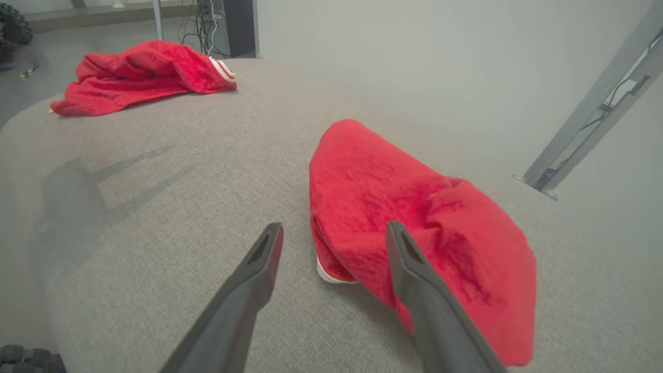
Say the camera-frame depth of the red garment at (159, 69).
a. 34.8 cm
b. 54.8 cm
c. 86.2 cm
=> a.
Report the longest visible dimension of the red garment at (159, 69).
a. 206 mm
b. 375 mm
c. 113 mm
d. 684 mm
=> a.
